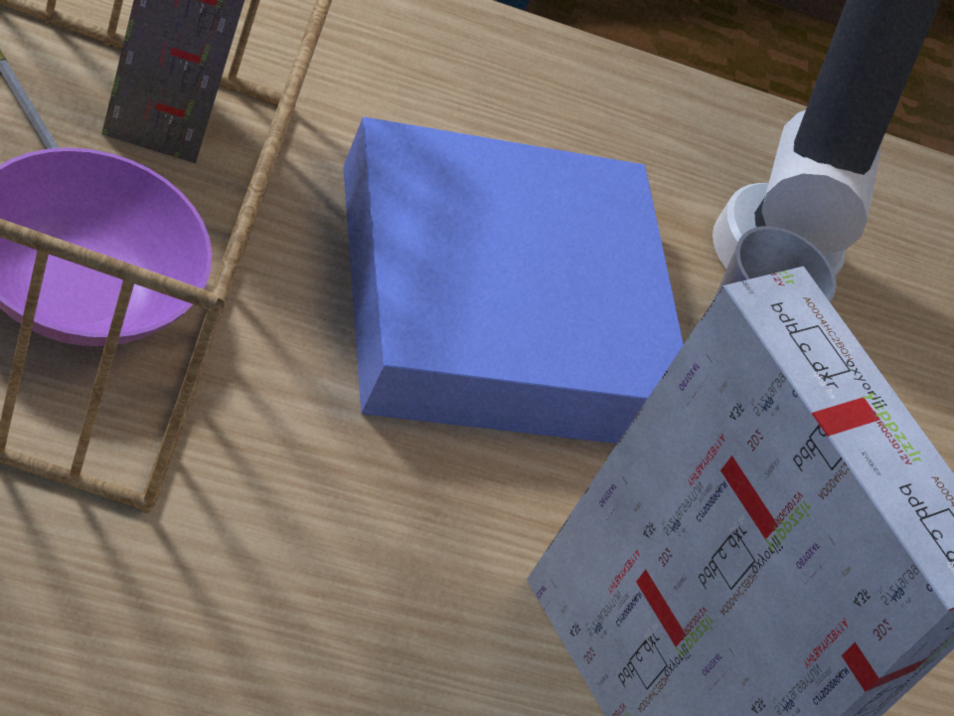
Which sits further from the lens, point <259, 167> or the box at <504, 283>? Tell me briefly. Answer: My answer is the box at <504, 283>.
How far is the bowl at <104, 223> from me, looking through this camera? Tell me briefly. Answer: 1.20 metres or so.
What's the as-the-crow-flies distance from point <646, 163> to the bowl at <104, 223>? Tell me briefly. Answer: roughly 0.46 metres
